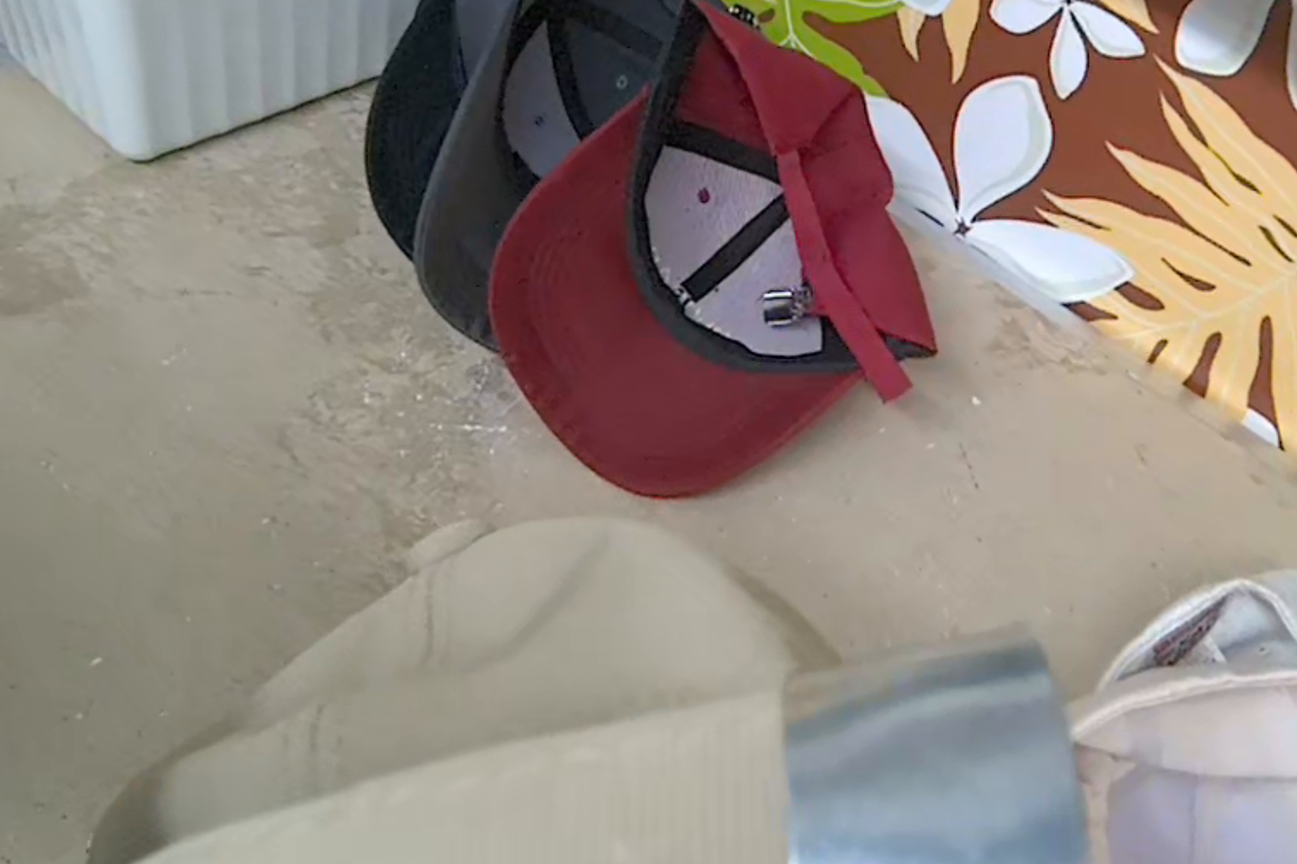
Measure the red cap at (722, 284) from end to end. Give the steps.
Real span: about 23.8 cm
Edges: (579, 457), (866, 112)
Span in the image = sqrt((866 - 579)^2 + (457 - 112)^2) = 449 px
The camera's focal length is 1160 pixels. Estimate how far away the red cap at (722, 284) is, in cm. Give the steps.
Depth = focal length * real span / span in the image = 1160 * 23.8 / 449 = 61.5 cm
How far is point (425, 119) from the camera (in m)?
0.567
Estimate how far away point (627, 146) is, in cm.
56.3
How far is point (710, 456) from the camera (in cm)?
54.5
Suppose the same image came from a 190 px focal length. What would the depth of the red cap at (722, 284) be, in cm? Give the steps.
Depth = focal length * real span / span in the image = 190 * 23.8 / 449 = 10.1 cm
